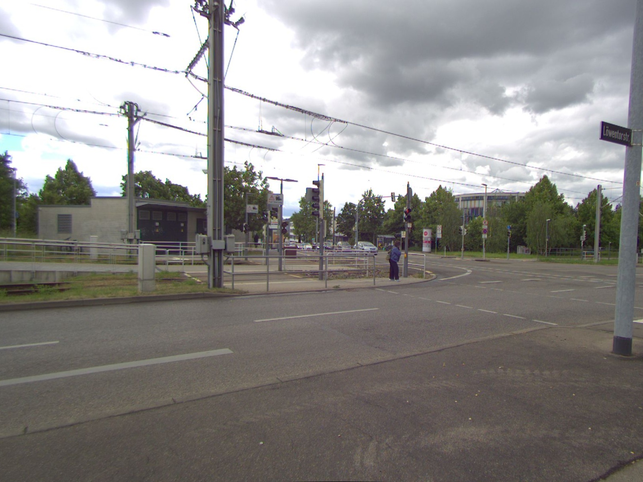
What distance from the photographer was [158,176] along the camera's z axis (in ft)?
173

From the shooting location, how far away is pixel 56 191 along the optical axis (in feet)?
139

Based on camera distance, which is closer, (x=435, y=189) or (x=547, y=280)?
(x=547, y=280)

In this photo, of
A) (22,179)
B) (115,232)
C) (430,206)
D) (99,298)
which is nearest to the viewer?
(99,298)

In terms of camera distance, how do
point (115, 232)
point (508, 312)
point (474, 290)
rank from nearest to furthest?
1. point (508, 312)
2. point (474, 290)
3. point (115, 232)

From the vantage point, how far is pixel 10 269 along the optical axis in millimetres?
13719

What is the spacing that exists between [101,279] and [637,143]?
552 inches

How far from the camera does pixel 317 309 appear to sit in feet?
27.7

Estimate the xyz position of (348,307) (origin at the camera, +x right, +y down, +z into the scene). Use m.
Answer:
(0.60, 1.40, 8.65)

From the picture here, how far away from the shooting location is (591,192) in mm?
64770

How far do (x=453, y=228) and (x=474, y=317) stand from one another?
56230 millimetres

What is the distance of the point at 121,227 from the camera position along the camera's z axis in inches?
1084

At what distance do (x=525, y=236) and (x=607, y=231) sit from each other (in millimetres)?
21307

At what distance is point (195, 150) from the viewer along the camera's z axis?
21777 millimetres

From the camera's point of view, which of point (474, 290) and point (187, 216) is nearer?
point (474, 290)

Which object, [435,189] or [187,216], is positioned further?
[435,189]

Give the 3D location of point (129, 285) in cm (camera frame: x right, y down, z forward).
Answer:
(-515, 117, 1090)

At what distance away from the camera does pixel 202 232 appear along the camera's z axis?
11.2 m

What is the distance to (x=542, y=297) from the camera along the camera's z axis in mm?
10574

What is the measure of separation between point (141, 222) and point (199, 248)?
19.4 m

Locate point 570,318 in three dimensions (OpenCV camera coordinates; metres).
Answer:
(5.00, 1.50, 7.68)

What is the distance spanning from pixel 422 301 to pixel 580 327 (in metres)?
3.72

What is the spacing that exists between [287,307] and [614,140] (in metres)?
6.30
